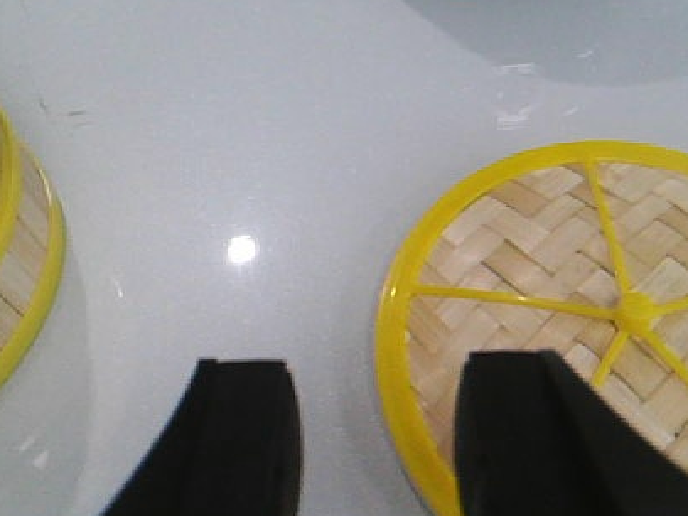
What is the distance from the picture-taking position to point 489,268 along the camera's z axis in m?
0.388

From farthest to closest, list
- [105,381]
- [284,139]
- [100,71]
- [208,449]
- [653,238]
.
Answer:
[100,71] > [284,139] > [105,381] > [653,238] > [208,449]

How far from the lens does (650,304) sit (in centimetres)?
35.8

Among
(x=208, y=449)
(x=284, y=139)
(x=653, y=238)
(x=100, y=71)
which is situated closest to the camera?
(x=208, y=449)

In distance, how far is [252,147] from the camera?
1.553 ft

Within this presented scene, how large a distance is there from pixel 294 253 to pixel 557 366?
33.5 cm

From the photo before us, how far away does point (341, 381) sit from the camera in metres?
0.401

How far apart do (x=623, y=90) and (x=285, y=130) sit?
0.640 ft

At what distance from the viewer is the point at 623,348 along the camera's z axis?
0.353 m

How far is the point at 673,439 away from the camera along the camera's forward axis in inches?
13.25

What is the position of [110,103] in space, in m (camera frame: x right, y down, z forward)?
(-0.141, -0.093, 0.501)

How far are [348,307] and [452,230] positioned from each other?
0.214 ft

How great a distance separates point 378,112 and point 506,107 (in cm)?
7.4

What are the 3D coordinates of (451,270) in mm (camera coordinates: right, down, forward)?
(51, 6, 395)

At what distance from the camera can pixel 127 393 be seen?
40.8cm

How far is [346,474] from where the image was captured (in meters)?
0.379

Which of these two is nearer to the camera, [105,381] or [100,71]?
[105,381]

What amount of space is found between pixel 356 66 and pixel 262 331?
17.7cm

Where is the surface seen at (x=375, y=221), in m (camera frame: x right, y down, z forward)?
(0.017, -0.019, 0.442)

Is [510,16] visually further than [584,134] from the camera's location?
Yes

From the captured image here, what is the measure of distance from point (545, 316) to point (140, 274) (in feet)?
0.686

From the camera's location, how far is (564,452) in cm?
9.3

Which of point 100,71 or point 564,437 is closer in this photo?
point 564,437
